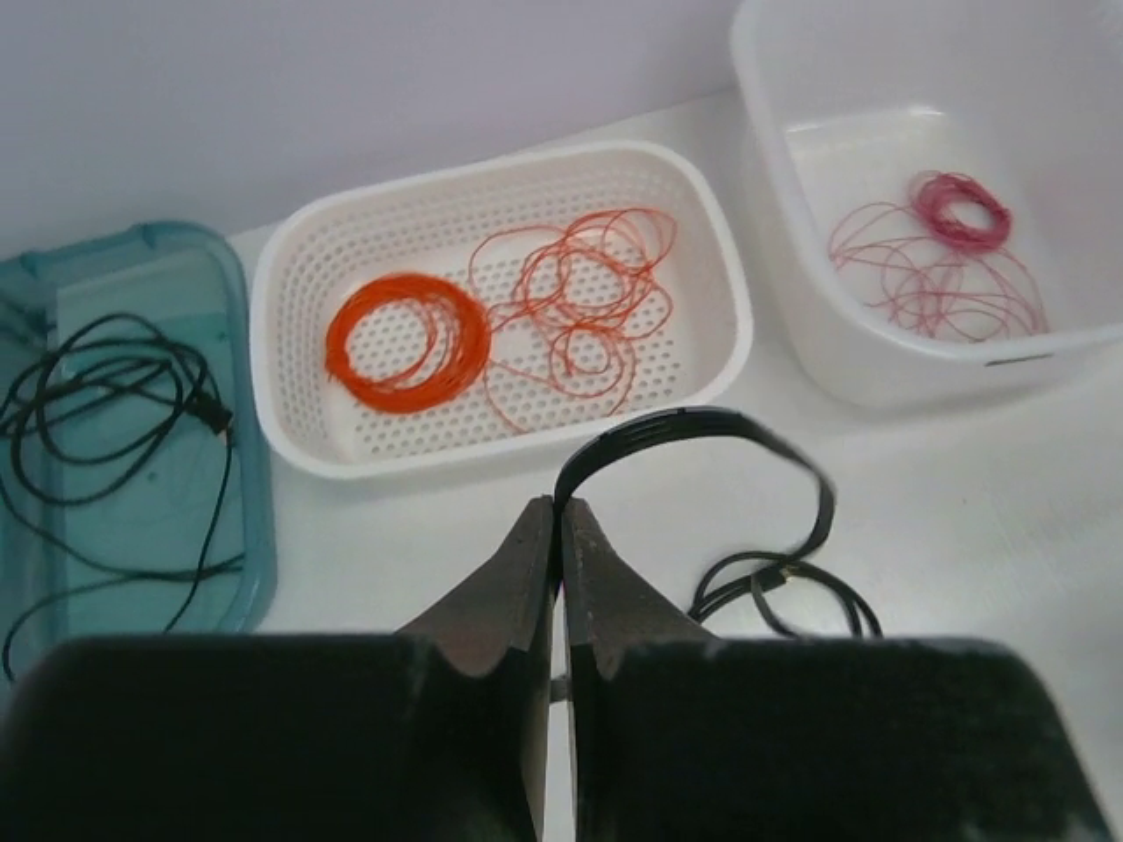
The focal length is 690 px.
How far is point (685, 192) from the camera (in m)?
0.540
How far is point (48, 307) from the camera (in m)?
0.594
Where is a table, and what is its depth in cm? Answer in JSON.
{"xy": [983, 511], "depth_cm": 50.8}
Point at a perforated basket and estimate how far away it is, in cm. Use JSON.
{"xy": [509, 178], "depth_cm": 55.6}
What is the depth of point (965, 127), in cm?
61.5
